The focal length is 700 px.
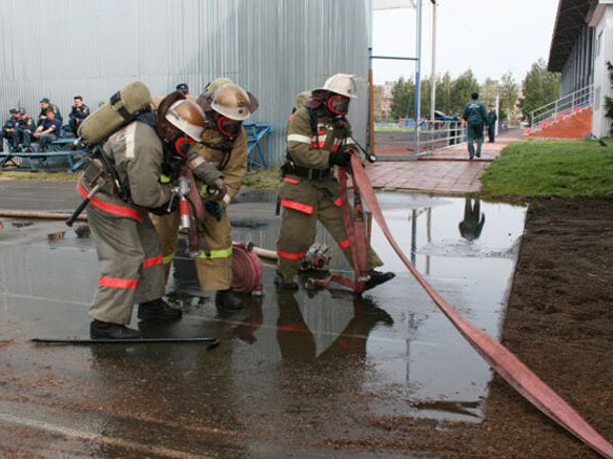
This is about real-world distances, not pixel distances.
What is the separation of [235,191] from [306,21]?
1266cm

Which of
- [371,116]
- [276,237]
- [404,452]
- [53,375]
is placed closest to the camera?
[404,452]

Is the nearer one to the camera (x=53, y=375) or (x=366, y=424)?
(x=366, y=424)

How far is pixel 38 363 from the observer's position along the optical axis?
14.2ft

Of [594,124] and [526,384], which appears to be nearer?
[526,384]

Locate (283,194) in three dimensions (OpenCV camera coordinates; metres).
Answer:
(-0.20, -0.29, 5.93)

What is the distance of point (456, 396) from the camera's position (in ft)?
12.3

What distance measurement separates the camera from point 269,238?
869 centimetres

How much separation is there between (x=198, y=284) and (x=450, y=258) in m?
2.72

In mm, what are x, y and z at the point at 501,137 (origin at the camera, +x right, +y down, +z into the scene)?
(11035, -5250, 39613)

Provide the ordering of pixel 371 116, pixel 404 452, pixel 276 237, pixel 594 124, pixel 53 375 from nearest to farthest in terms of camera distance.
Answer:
pixel 404 452
pixel 53 375
pixel 276 237
pixel 371 116
pixel 594 124

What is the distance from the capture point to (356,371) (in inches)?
165

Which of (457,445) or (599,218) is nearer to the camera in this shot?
(457,445)

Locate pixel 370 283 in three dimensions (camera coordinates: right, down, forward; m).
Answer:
(0.53, 0.44, 5.80)

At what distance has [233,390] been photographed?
389cm

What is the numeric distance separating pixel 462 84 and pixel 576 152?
56901 millimetres

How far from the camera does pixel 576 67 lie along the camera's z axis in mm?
44490

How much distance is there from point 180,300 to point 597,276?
374 centimetres

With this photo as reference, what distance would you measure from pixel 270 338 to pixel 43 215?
21.0ft

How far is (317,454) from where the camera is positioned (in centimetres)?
312

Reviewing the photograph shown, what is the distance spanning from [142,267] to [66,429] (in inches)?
67.7

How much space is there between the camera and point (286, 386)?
13.0 ft

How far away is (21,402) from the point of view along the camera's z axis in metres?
3.72
